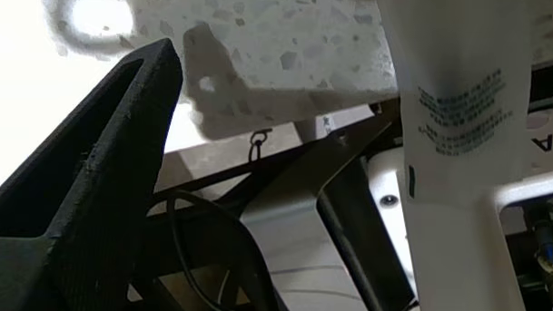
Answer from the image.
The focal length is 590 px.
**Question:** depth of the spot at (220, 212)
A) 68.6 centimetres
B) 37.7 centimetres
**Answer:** B

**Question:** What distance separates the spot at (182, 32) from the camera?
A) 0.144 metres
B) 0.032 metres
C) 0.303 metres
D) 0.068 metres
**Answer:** A

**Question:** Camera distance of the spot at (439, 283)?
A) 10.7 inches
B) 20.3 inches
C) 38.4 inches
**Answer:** A

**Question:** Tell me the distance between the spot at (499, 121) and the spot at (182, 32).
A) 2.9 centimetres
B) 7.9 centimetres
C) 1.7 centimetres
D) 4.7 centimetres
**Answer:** B

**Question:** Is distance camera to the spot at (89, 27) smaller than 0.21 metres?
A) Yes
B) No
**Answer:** A

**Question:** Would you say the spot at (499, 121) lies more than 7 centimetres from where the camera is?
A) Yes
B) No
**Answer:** A

